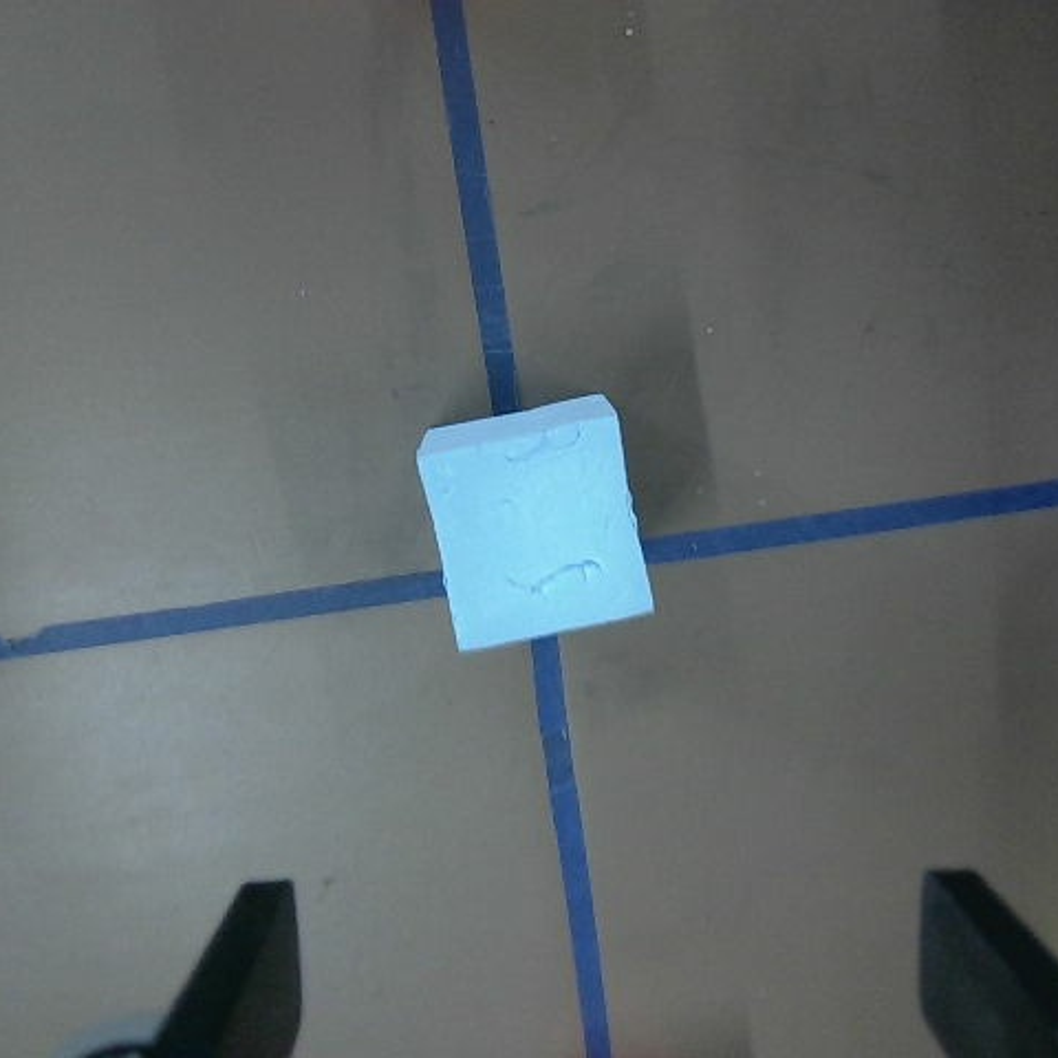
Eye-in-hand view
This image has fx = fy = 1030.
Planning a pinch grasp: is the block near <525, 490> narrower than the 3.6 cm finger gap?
no
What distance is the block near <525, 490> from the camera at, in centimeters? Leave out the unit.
29.4
